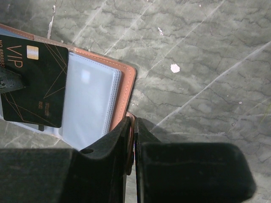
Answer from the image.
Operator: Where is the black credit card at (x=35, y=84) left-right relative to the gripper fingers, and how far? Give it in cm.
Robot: 9.1 left
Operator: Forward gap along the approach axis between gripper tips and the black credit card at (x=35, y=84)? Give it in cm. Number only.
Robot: 2.5
